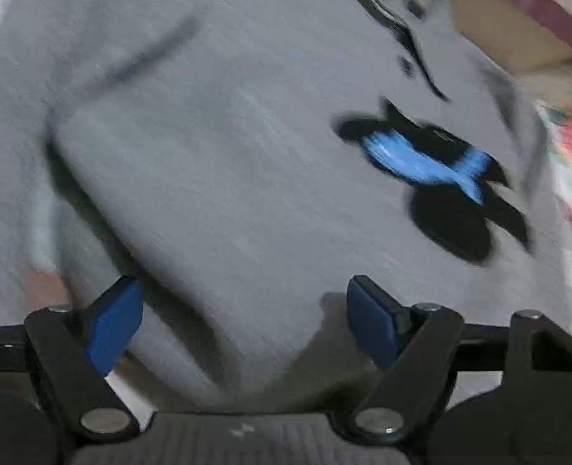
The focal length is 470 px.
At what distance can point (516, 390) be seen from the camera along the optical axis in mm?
68

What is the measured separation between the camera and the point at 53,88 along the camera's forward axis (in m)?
0.164

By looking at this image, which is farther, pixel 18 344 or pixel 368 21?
pixel 368 21

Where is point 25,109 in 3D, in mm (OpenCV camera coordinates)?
(-98, -45, 152)

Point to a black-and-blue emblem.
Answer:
(451, 215)

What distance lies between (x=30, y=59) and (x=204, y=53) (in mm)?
110

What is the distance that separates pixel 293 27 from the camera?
0.320 m

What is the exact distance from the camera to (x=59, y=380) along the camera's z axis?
7.0 centimetres

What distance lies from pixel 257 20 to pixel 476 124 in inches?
11.68

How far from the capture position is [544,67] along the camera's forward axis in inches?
26.96

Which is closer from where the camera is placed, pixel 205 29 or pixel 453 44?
pixel 205 29

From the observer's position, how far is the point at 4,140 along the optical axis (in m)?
0.144

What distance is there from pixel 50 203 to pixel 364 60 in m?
0.289

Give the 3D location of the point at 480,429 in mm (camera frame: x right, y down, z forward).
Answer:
(29, 30, 61)

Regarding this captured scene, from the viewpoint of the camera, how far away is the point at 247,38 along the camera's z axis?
0.276m

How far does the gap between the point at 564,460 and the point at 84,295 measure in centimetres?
17.1

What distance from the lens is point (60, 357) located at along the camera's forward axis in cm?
7.7

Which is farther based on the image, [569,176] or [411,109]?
[569,176]
